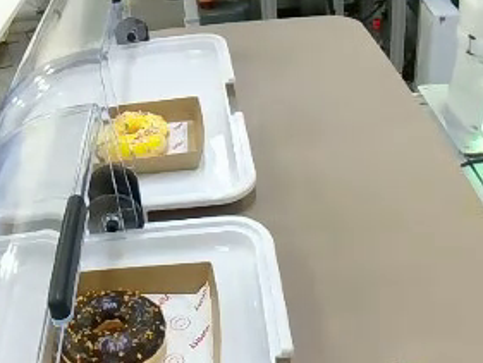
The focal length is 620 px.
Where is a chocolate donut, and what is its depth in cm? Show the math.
Position in the image: (116, 329)
Opposite edges: (67, 336), (164, 336)
Size in pixels = 164 − 67 = 97 px
Physical size ≈ 8.1 cm
Depth = focal length × physical size ÷ size in pixels = 620 × 8.1 ÷ 97 = 51.8 cm
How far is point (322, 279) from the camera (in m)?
0.575
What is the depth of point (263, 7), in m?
2.558
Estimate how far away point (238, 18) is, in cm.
281.0
